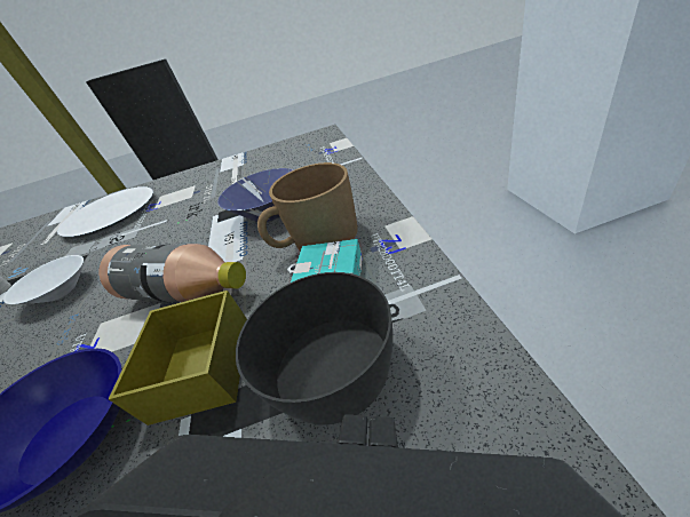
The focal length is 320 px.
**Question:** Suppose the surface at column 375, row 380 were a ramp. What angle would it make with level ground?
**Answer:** ~80°

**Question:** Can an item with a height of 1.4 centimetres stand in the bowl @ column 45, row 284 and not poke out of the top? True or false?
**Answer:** True

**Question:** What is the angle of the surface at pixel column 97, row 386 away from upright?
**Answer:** ~51°

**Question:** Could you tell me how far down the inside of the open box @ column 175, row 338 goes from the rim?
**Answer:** ~4.5 centimetres

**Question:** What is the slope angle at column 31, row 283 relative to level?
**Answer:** ~44°

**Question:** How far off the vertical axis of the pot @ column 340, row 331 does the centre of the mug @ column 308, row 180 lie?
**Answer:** ~21.5 centimetres

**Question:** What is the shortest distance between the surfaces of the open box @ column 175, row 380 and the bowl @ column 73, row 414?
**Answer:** ~0.5 centimetres

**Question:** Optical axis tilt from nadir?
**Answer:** ~53°

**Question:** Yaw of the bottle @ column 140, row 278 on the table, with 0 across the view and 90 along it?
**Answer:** ~18°

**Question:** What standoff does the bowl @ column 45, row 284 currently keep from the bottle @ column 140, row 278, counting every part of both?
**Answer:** ~11.1 centimetres

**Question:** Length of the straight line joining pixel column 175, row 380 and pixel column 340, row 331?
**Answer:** ~14.1 centimetres

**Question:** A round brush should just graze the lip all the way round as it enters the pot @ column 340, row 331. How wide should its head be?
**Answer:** ~11.9 centimetres

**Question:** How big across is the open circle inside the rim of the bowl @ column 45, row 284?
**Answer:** ~9.7 centimetres

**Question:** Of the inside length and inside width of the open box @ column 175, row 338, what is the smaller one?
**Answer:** ~7.5 centimetres

